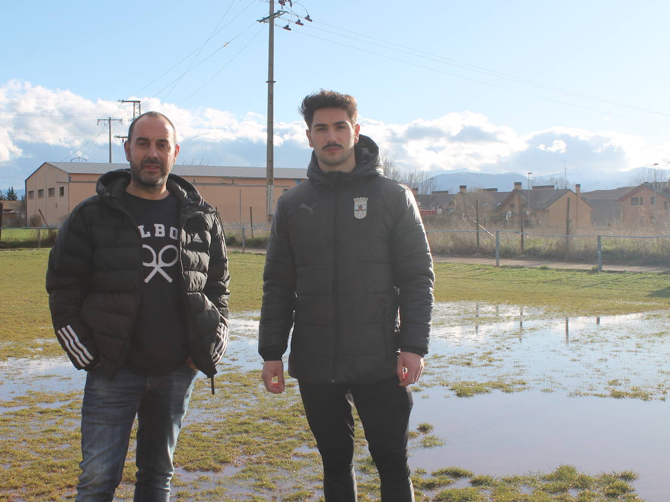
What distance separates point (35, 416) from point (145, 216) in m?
3.24

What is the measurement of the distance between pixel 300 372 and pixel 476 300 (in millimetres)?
11222

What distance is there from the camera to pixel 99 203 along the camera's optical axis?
2789mm

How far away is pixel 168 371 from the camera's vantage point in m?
2.80

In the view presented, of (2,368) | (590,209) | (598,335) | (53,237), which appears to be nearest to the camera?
(2,368)

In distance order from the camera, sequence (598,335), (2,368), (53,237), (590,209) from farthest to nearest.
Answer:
1. (590,209)
2. (53,237)
3. (598,335)
4. (2,368)

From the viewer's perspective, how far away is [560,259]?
22.0 metres

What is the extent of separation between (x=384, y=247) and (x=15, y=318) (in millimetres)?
9553

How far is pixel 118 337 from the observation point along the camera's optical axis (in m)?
2.69

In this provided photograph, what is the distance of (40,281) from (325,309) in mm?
15737

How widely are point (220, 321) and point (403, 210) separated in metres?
0.91

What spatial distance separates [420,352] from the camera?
2760 millimetres

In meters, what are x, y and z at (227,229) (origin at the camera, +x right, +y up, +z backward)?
(-5.38, 1.07, -34.97)

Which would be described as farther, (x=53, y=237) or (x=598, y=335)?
(x=53, y=237)

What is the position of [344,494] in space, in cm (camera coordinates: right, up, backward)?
(4, -102, -292)

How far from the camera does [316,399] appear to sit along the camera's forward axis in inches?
112

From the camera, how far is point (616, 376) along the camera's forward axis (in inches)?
267

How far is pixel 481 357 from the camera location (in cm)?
782

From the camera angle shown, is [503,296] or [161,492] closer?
[161,492]

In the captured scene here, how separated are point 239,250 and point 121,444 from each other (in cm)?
2700

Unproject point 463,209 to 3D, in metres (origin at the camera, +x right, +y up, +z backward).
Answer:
(10.85, 3.47, -59.76)

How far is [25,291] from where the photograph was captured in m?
14.8

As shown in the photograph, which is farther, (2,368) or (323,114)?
(2,368)
